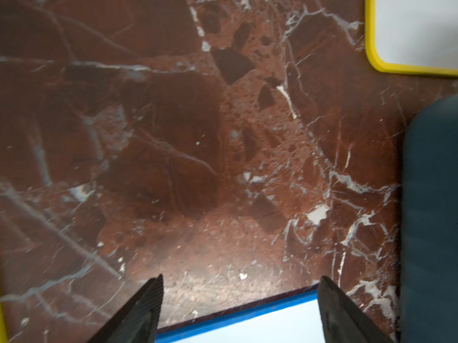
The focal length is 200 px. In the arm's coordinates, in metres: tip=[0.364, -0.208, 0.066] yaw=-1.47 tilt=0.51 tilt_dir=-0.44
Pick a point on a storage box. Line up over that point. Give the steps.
Storage box: at (450, 214)
Spot straight below the gripper: (215, 246)
Offset right in the picture ≈ 0.168 m
Offset up in the picture ≈ 0.021 m
Picture right, in the arm's axes = (cos(yaw), sin(yaw)) = (cos(-1.47), sin(-1.47)) = (0.101, -0.995)
Picture up, in the arm's axes = (-sin(yaw), cos(yaw)) = (0.995, 0.101)
Move = offset right × picture right + offset up × picture up = 0.168 × (0.101, -0.995) + 0.021 × (0.995, 0.101) = (0.038, -0.165) m
Target = tip + move = (0.364, -0.208) + (0.038, -0.165) = (0.402, -0.373) m
Distance to move = √(0.038² + (-0.165)²) = 0.169 m
Lined up before the move (within 0.02 m)? 0.169 ≥ 0.02, so no
